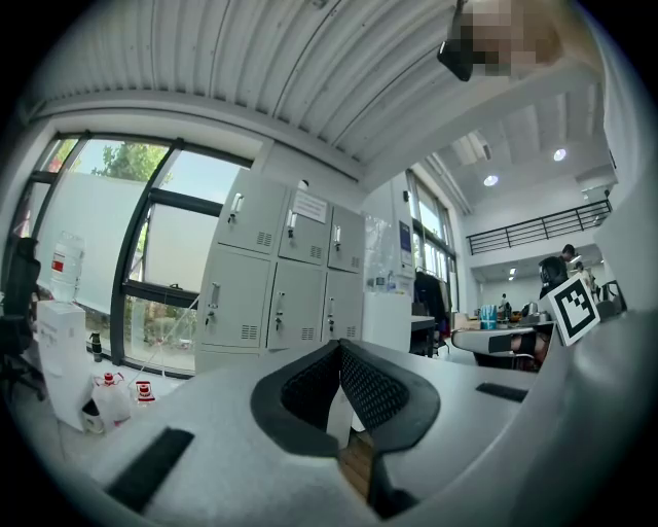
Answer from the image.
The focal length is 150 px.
the lockers at (283,279) distance from the surface at (472,216) (feet) = 23
3D distance between the surface at (283,164) and the surface at (445,335) (feet) = 11
measured distance the surface at (462,282) to the surface at (438,369) (feet) = 19
line length the surface at (405,334) to the surface at (295,353) (feet) = 4
farther target (the lockers at (283,279), the surface at (462,282)) = surface at (462,282)
